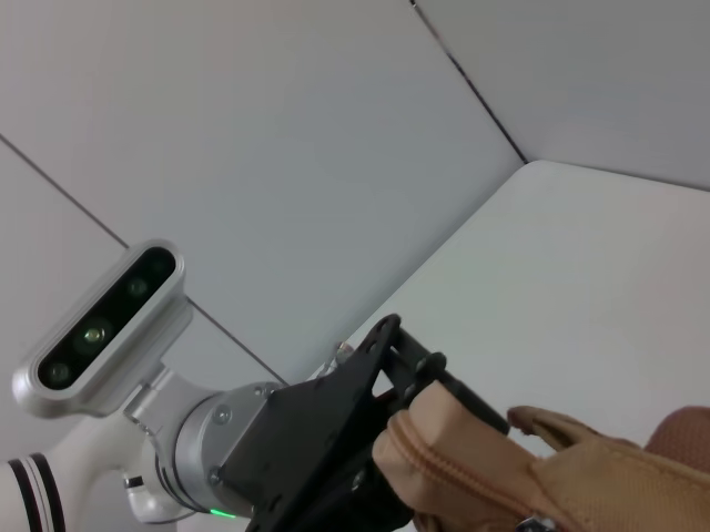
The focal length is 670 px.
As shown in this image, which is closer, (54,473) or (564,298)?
(54,473)

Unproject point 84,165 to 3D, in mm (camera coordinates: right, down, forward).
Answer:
(-273, -100, 666)

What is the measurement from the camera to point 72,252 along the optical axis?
0.687m

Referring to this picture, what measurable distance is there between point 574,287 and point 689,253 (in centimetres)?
9.7

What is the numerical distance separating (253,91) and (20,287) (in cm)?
30.7

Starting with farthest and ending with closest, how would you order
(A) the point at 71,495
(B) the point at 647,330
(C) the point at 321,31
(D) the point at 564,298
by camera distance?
(C) the point at 321,31, (D) the point at 564,298, (B) the point at 647,330, (A) the point at 71,495

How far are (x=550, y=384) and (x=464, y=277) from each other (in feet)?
0.684

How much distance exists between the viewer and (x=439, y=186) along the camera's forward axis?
2.653 feet

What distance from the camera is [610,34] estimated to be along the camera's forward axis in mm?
536

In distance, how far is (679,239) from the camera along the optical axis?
552 millimetres

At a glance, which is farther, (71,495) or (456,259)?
(456,259)

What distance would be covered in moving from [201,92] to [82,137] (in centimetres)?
12.3

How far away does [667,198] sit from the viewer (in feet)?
1.960

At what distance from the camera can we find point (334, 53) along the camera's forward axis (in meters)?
0.716

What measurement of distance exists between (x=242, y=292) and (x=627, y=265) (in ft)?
1.339

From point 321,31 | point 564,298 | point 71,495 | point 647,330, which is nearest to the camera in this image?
point 71,495

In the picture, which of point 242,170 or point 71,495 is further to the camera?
point 242,170

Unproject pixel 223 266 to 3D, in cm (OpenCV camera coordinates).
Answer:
(-15.4, -0.1, 74.5)

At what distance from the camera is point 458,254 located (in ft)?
2.495

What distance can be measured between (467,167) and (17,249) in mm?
500

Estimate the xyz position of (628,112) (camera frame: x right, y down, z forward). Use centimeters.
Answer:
(23.3, -13.6, 59.4)

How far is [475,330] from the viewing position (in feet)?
2.109

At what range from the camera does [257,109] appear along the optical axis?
2.318 ft
